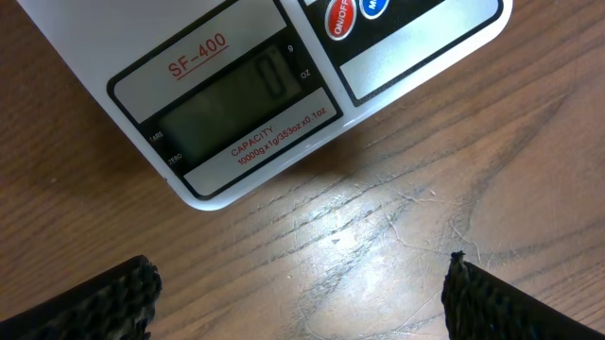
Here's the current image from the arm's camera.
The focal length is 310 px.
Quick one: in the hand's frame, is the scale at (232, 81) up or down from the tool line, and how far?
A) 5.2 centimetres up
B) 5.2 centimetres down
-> A
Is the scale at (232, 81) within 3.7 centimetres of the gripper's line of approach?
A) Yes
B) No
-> B
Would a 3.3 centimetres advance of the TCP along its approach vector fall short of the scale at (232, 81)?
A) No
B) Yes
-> B
